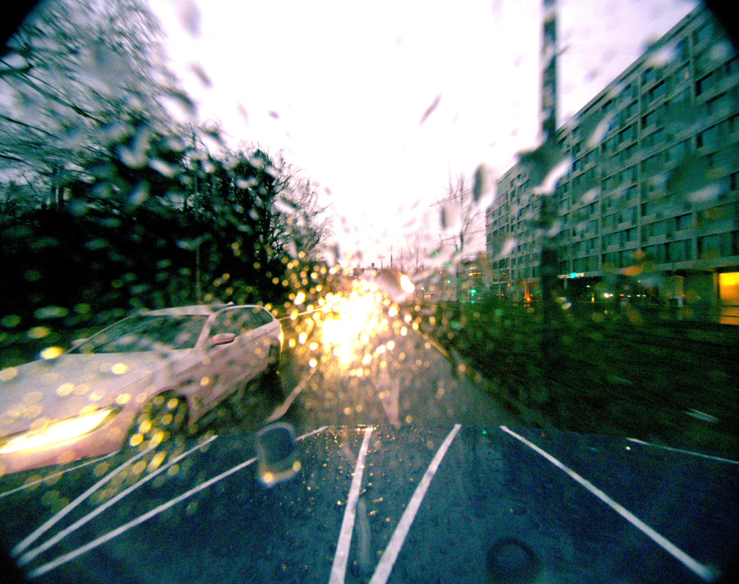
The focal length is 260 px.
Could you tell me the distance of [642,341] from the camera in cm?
765

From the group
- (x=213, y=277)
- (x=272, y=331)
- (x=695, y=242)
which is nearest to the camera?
(x=272, y=331)

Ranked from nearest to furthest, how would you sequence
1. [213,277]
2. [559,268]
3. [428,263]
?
[213,277] < [428,263] < [559,268]

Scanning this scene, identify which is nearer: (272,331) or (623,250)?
(272,331)

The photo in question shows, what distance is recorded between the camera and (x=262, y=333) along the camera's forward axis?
510 cm

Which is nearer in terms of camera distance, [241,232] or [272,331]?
[272,331]

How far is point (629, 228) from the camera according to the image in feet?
116

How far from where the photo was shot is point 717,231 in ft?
86.6

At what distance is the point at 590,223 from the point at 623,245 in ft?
26.0

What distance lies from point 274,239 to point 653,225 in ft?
153

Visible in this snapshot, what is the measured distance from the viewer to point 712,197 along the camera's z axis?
2678cm

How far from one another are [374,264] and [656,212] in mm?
41569

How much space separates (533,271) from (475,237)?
5660 cm

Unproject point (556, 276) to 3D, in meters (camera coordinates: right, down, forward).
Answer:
(35.55, -3.48, 49.59)

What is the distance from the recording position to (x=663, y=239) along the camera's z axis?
31.4 meters

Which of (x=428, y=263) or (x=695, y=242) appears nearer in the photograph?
(x=428, y=263)

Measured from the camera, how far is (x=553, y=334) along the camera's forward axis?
30.4 feet

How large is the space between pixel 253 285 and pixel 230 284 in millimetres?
4816

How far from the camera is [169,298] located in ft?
47.0

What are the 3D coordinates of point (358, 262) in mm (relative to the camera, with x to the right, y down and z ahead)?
(-2629, -6757, 54870)

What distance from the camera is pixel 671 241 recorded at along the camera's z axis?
1202 inches

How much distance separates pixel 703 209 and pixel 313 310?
140 feet

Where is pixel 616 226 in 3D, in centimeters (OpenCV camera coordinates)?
(3549, -983, 3754)
